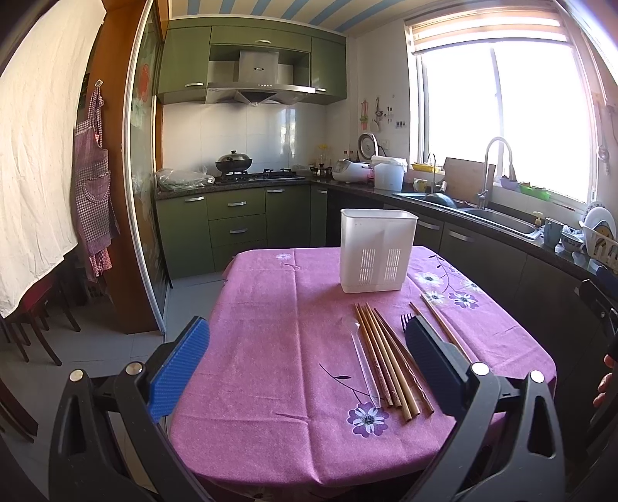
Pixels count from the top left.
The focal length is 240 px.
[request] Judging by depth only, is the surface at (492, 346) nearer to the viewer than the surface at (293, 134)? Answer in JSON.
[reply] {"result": true}
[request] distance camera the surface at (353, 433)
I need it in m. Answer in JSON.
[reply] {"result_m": 0.20}
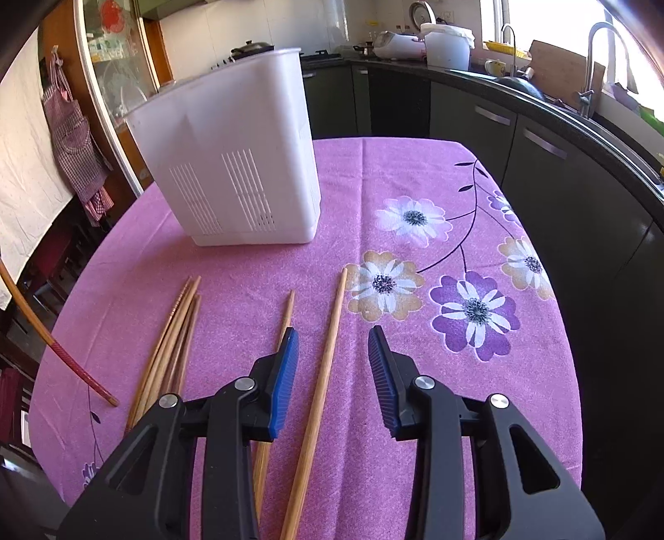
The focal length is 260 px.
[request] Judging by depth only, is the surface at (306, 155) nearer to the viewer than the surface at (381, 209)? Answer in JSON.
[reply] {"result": true}
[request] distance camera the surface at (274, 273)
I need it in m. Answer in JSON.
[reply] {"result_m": 0.21}
